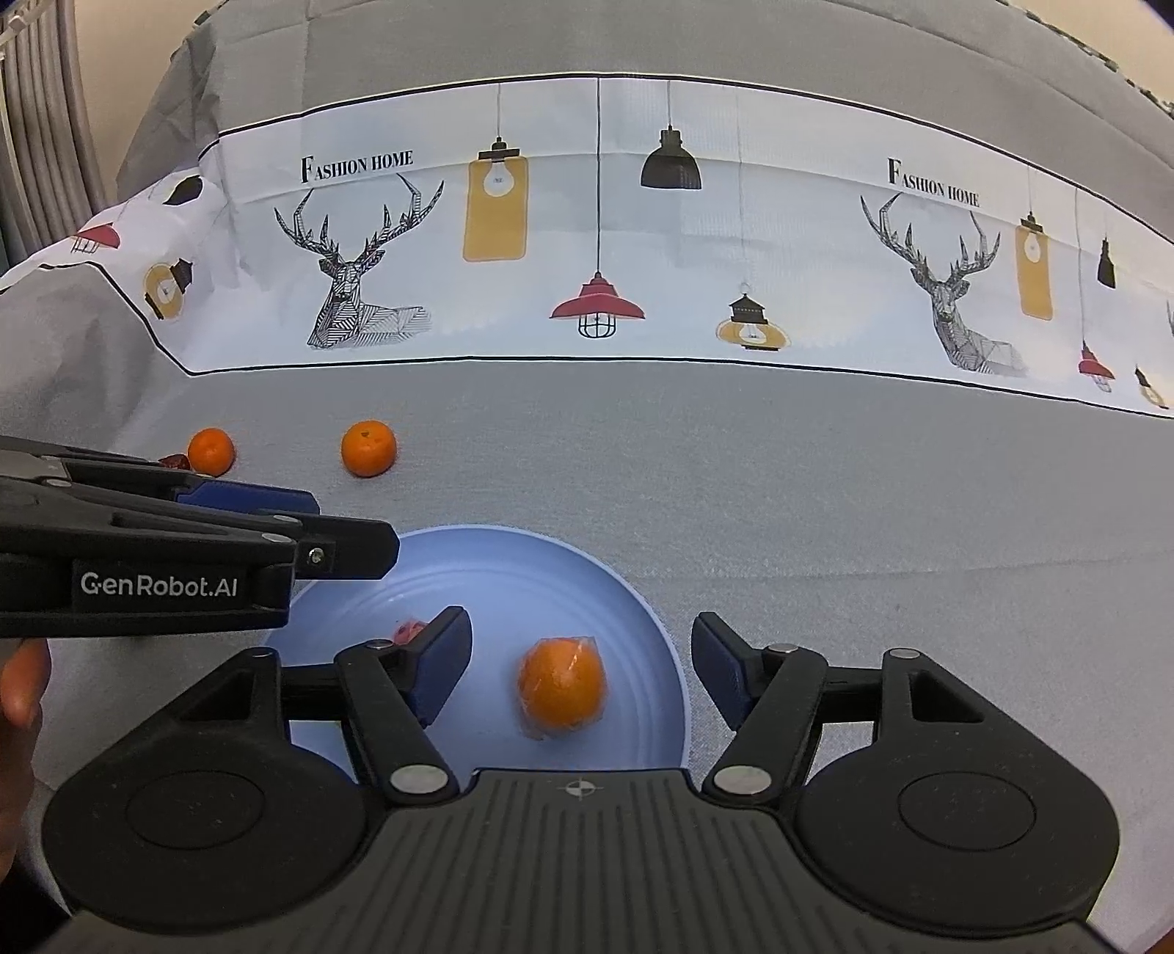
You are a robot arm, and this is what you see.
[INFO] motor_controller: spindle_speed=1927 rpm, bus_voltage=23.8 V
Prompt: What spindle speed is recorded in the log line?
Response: 1927 rpm

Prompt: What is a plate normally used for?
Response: A plate is normally used for holding or serving food.

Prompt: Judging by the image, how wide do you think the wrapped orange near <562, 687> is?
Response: approximately 3.7 centimeters

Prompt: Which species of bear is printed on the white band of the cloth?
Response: The animals printed on the white band are antlered deer, not bears.

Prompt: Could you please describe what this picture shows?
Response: The picture shows a black gripper over a blue plate holding a plastic-wrapped orange fruit, with another gripper at the left, two more orange fruits on a grey cloth, and a decorative band printed with deer and lamps behind.

